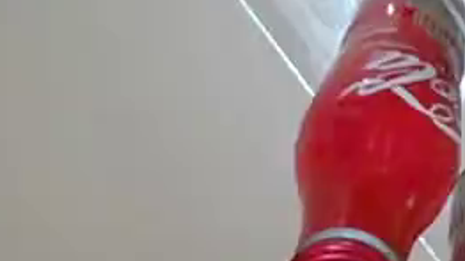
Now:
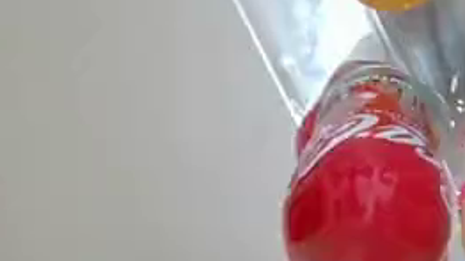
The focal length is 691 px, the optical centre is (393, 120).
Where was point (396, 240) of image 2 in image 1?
moved
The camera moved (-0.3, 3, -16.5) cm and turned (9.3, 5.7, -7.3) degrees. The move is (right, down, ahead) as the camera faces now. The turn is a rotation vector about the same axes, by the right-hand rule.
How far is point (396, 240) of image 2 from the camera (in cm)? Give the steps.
In image 1: it moved, so can't triangulate
Depth by eye ≈ 17.5 cm
